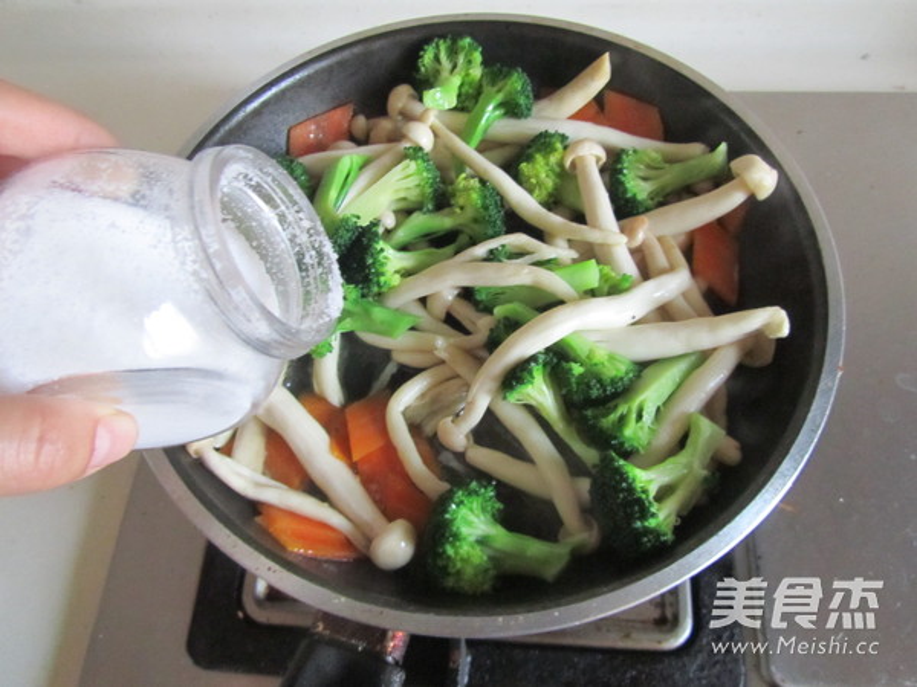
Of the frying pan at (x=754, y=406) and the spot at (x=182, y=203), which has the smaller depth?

The spot at (x=182, y=203), it seems.

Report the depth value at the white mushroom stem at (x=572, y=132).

Maybe 54.7 centimetres.

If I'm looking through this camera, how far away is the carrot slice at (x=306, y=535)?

48.6 centimetres from the camera.

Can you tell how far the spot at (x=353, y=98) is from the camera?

I'd estimate 56.7 centimetres.

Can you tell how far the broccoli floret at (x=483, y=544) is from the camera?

47.0 centimetres.

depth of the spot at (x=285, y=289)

I'd estimate 45.8 centimetres.

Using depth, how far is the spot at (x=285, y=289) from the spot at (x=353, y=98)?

I'd say 13.9 centimetres.

